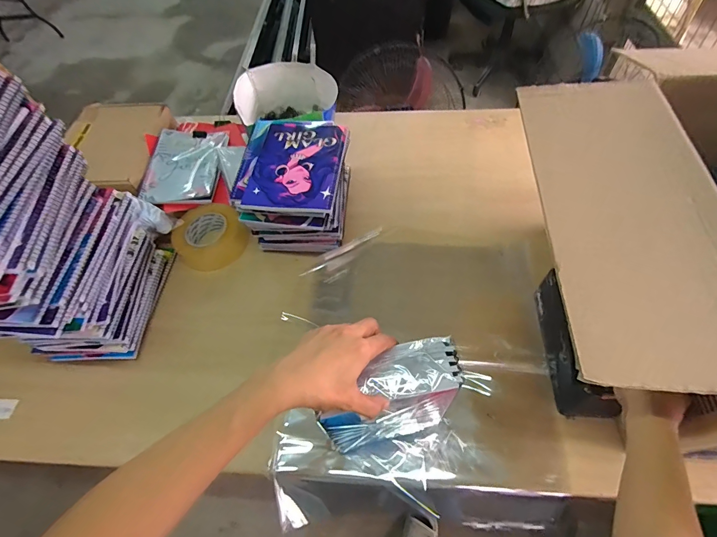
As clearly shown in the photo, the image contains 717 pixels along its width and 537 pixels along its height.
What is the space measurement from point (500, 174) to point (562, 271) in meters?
0.54

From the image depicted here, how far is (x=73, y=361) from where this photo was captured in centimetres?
65.2

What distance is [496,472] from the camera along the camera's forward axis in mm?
616

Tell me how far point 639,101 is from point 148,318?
2.720ft

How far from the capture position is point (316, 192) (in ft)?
1.96

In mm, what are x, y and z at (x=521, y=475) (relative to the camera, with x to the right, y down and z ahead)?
(266, 339, 606)

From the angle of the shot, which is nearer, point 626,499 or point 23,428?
point 626,499

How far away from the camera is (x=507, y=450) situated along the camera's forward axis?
620mm

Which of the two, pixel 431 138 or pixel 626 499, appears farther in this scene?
pixel 431 138

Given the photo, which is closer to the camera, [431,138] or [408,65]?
[431,138]

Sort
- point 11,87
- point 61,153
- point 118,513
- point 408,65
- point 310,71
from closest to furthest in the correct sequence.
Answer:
1. point 118,513
2. point 11,87
3. point 61,153
4. point 310,71
5. point 408,65

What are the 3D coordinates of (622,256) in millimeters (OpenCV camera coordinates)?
(249, -11, 349)

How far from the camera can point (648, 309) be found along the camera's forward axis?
0.32 metres

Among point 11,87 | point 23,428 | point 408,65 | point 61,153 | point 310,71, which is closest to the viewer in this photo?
point 11,87

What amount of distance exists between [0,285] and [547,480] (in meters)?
0.80

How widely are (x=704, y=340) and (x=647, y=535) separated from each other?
0.16m

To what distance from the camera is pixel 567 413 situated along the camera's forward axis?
0.54 m

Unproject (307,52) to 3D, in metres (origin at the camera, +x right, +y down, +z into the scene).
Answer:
(-0.344, -1.445, 2.479)

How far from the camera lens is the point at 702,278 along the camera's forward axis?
1.071 ft

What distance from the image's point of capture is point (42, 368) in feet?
2.14

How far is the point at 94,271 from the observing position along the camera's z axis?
55.8 cm

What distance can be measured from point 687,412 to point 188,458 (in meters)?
0.50

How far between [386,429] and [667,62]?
678mm
